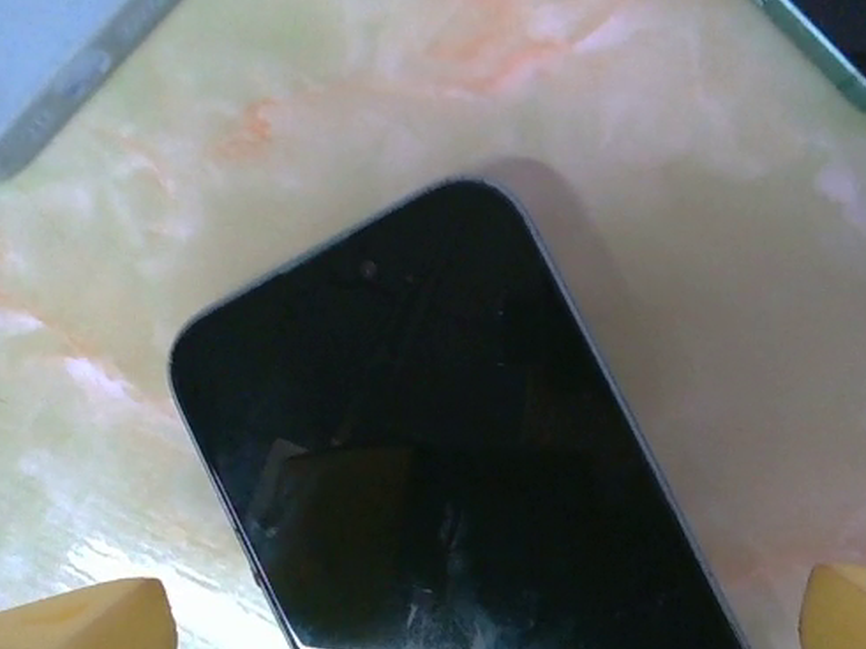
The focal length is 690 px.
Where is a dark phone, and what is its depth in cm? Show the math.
Pixel: (470, 512)
Edges: (286, 639), (650, 454)
Span in the image = sqrt((650 - 286)**2 + (639 - 454)**2) = 408 px
True span ~ 7.1 cm
Distance = focal length * true span / span in the image = 690 * 7.1 / 408 = 12.0 cm
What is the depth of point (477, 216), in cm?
11.4
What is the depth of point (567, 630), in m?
0.112
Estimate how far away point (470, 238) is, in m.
0.115
